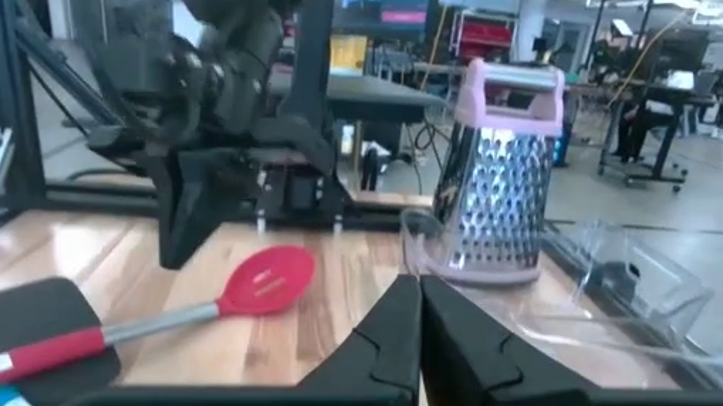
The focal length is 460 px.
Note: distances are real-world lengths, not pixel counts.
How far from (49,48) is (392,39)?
0.586m

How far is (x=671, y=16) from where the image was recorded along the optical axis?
4.407 meters

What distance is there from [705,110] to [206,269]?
608.1cm

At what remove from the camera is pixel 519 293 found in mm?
551

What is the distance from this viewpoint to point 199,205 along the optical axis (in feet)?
1.002

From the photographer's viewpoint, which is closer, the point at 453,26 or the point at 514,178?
the point at 514,178

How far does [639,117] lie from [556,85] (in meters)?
4.694

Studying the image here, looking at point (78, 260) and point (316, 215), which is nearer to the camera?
point (78, 260)

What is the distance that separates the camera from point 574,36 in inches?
180.45

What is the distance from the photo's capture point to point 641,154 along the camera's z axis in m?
4.618

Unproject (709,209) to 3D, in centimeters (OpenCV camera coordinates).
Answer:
(315.5, 5.8, 403.2)

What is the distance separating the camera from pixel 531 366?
2.40 inches

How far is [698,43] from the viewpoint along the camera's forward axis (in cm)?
399.0

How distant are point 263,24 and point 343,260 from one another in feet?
1.054

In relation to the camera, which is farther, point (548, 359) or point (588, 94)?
point (588, 94)

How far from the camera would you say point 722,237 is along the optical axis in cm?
340.6

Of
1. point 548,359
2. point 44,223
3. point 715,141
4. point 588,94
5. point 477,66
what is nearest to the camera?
point 548,359

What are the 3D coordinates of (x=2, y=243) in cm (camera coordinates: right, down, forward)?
(-41.2, 4.7, 53.4)

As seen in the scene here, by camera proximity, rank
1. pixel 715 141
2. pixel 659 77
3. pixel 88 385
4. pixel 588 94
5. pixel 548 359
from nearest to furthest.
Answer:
pixel 548 359 → pixel 88 385 → pixel 659 77 → pixel 588 94 → pixel 715 141

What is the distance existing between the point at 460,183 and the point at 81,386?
0.406m

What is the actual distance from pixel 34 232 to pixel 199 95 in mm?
421

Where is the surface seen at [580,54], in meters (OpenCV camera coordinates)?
(2.231, -1.511, 4.632)

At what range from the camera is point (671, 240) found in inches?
128.48
